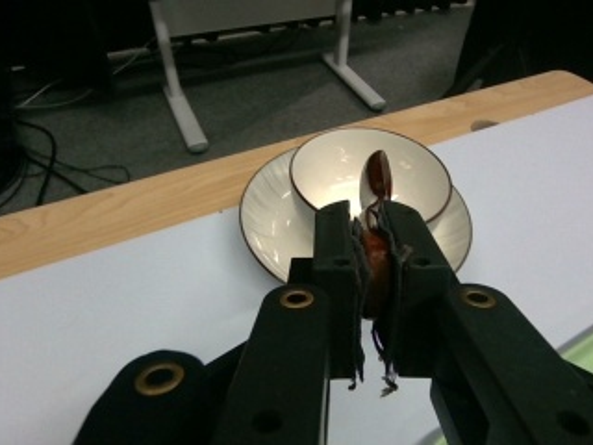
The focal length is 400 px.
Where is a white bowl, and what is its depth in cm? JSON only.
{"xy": [327, 162], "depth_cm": 31.6}
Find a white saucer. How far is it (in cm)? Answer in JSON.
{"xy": [275, 216], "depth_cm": 33.2}
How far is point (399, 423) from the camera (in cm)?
23.8
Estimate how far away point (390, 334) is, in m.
0.086
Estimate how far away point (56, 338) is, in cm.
26.1
